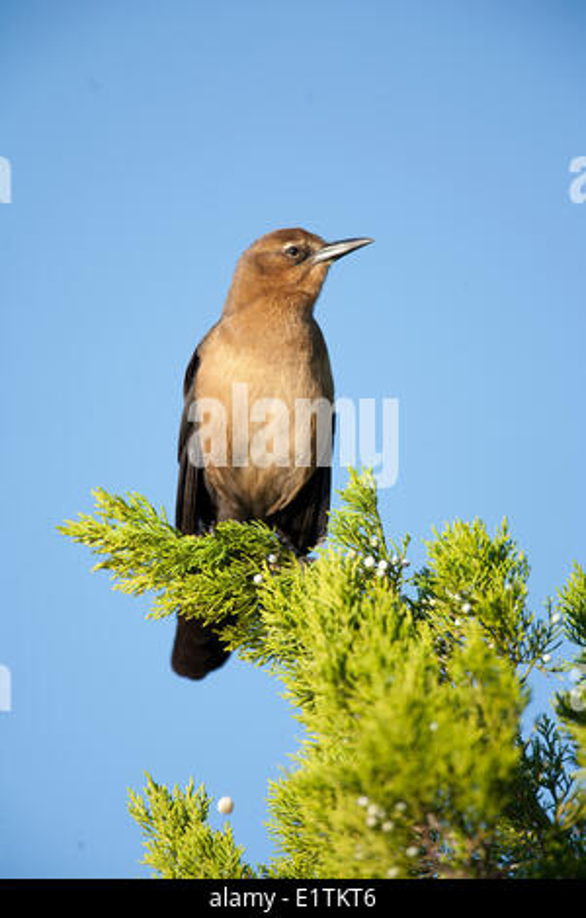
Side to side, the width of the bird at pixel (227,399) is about 79mm.
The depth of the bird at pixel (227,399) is 598mm.
